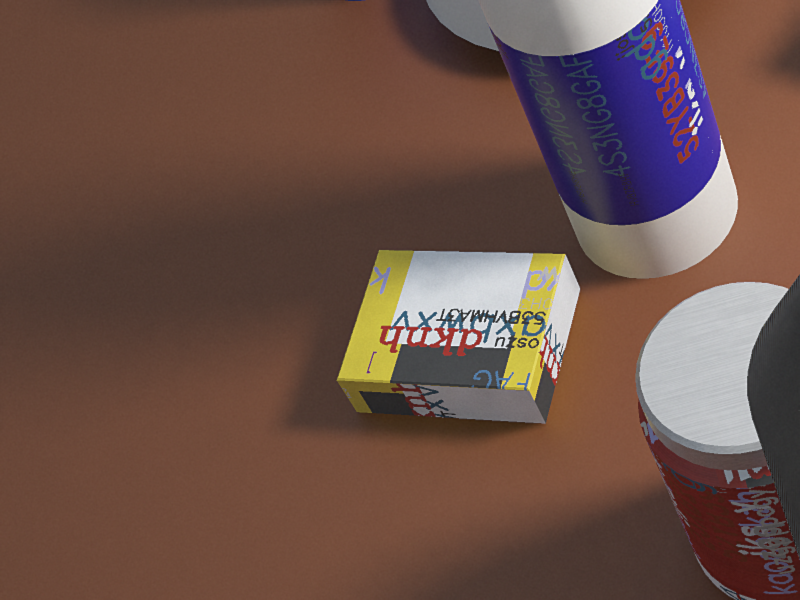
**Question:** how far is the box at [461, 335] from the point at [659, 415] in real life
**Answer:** The estimated distance from the box at [461, 335] to the point at [659, 415] is 18 cm.

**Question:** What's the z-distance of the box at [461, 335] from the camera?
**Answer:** The box at [461, 335] has a depth from the camera of 83 cm.

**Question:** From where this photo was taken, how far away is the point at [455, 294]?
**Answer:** In this image, the depth of the point at [455, 294] is roughly 85 cm.

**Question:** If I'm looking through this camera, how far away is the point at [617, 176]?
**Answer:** From the lens, the point at [617, 176] is about 80 cm away.

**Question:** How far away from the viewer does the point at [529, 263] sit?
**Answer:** The distance from the camera to the point at [529, 263] is 84 cm.

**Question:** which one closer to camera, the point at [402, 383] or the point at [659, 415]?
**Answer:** Measured from the camera, the closer of the point at [402, 383] and the point at [659, 415] is the point at [659, 415].

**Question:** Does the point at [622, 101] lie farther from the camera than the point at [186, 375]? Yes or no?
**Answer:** No.

